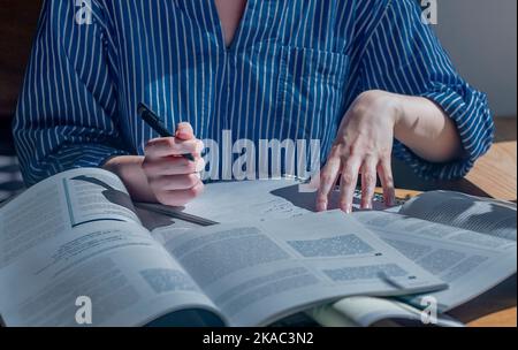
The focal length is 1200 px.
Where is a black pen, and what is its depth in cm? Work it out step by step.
Position in the image: (157, 124)
Edge pixels: (138, 104), (193, 160)
Apparent size = √((193 − 138)² + (160 − 104)²) = 78 px
True size ≈ 9.5 cm
Depth = focal length × true size ÷ apparent size = 1200 × 9.5 ÷ 78 = 146.2 cm
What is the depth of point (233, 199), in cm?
141.2
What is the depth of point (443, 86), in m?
1.627
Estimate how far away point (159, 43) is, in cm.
166.3
